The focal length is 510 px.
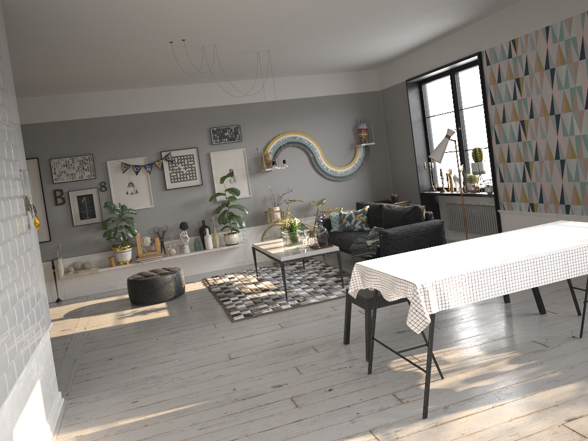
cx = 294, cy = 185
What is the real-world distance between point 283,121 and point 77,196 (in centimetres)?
344

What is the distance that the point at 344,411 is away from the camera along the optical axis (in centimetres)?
309

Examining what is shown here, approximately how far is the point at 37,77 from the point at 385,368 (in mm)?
5280

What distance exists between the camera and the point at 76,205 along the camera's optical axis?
7.54 meters

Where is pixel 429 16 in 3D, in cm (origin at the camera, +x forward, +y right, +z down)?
(582, 155, -194)

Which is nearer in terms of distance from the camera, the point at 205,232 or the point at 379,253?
the point at 379,253

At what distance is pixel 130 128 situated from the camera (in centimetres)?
780

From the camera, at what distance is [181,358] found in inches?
172

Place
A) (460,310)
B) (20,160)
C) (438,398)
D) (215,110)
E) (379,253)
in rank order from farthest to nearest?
(215,110)
(379,253)
(460,310)
(20,160)
(438,398)

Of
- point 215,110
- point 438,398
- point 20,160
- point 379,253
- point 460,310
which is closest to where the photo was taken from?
point 438,398

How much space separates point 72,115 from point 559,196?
260 inches

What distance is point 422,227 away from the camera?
6261 millimetres

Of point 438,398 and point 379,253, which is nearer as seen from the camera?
point 438,398

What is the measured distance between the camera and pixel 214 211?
819 cm

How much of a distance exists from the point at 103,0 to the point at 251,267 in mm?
4965

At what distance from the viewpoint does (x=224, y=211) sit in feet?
26.3

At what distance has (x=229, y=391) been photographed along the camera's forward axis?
3.59 meters

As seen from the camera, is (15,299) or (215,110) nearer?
(15,299)

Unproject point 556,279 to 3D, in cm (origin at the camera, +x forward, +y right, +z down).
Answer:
(310, 160, 58)

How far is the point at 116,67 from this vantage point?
6.25m

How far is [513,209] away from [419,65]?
2729 millimetres

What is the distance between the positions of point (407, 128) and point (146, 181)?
14.0ft

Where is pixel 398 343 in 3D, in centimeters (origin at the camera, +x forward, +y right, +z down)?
(406, 83, 126)
